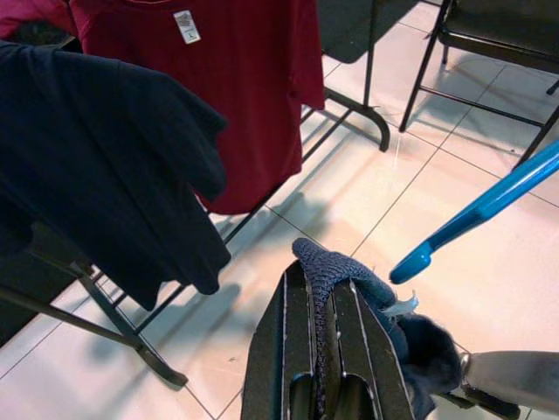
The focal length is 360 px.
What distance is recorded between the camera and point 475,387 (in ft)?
1.99

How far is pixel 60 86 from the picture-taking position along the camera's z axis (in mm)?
376

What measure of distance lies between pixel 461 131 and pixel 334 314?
1.30m

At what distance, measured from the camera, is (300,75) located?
643 millimetres

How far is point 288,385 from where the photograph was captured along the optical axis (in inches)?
2.60

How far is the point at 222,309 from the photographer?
39.23 inches

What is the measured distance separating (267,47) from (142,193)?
313mm

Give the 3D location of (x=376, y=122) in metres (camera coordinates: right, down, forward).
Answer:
(0.306, -0.267, 1.131)

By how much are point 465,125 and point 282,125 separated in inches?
31.10

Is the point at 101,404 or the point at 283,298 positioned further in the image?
the point at 101,404

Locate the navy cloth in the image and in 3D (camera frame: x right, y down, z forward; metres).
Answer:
(327, 270), at (0.012, 0.017, 0.094)

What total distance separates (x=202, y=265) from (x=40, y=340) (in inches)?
25.91

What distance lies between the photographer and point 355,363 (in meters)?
0.07

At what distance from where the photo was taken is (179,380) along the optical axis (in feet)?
2.97

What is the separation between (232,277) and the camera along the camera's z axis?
1033mm

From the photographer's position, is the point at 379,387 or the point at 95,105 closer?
the point at 379,387

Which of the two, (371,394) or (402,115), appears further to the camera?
(402,115)

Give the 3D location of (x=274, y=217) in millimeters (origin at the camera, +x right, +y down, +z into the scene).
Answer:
(-18, 31, 1107)
